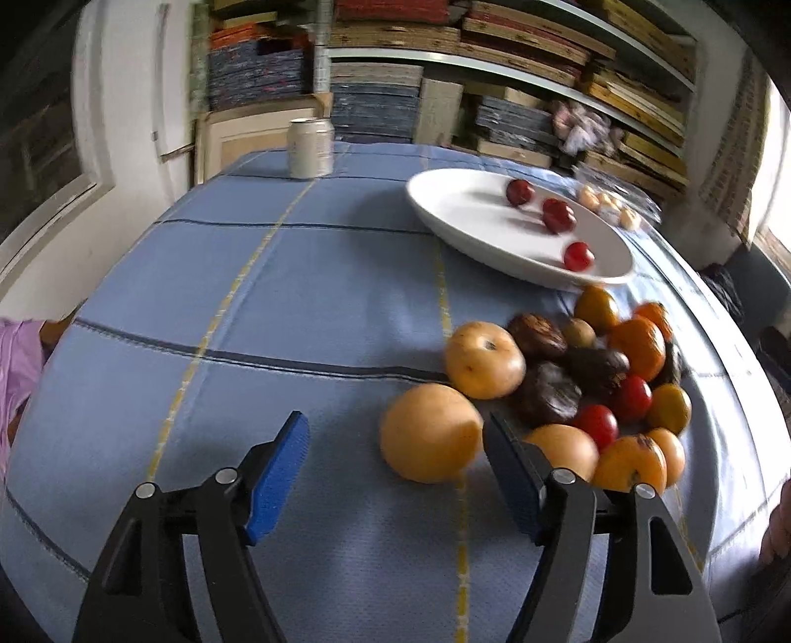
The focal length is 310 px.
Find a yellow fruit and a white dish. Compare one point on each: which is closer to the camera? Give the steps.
Yellow fruit: pixel (429, 432), depth ≈ 11.5 cm
White dish: pixel (465, 208), depth ≈ 32.1 cm
Compare the depths: 11.5 < 32.1
Closer: yellow fruit
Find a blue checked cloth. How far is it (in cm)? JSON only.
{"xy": [270, 296], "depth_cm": 20.2}
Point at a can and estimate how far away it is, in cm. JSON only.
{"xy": [311, 137], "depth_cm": 32.7}
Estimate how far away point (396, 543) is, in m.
0.106
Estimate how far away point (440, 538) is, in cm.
10.9
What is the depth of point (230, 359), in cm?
16.2
